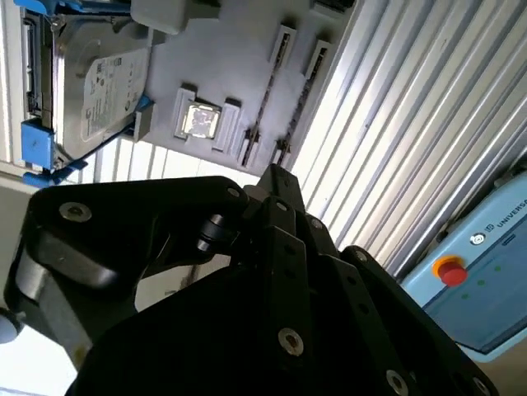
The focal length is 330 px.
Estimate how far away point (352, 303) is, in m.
0.081
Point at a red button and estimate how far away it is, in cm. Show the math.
Location: (452, 271)
Edge pixels: (444, 257), (454, 285)
Apparent size = sqrt((454 - 444)^2 + (285 - 257)^2) = 30 px
Real size: about 3.5 cm
Depth = focal length * real size / apparent size = 330 * 3.5 / 30 = 38.5 cm
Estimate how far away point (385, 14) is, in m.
0.299
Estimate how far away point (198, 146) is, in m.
0.359
